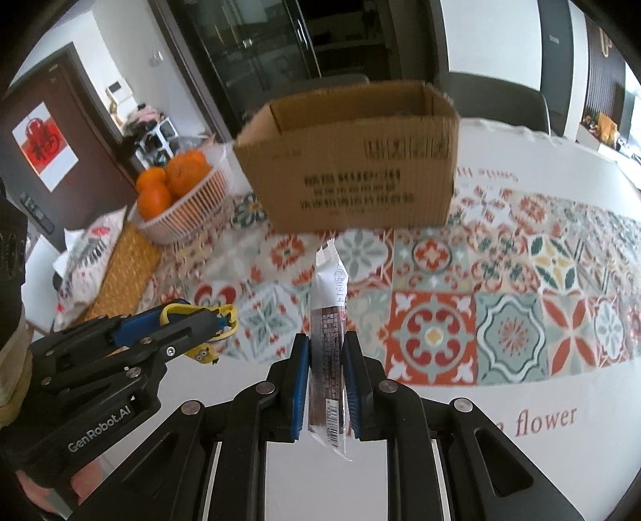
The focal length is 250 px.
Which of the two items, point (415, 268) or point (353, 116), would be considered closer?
point (415, 268)

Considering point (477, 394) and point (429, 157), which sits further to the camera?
point (429, 157)

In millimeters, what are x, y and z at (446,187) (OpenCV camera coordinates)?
(132, -96, 231)

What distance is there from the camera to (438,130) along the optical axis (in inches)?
6.99

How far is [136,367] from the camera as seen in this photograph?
6.9 centimetres

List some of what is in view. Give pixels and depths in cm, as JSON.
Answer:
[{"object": "patterned tile-print runner", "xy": [433, 337], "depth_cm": 22.2}, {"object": "toy sandal", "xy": [202, 353], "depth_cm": 13.5}, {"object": "long snack bar packet", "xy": [327, 329], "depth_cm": 11.2}]

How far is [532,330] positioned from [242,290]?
352 mm

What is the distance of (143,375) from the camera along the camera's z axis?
65 mm

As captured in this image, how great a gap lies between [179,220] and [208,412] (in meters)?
0.41

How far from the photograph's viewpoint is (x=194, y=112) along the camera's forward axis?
4.199 feet

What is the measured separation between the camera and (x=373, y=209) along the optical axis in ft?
0.92

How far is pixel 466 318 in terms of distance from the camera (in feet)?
0.73

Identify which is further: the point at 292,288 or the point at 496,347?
the point at 292,288

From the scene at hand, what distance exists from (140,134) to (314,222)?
1800 mm

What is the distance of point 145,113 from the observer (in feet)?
3.77

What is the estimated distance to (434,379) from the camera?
0.654 ft

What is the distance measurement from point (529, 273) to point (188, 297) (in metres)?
0.47

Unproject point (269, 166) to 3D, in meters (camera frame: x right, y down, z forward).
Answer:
(-0.059, -0.117, 0.243)
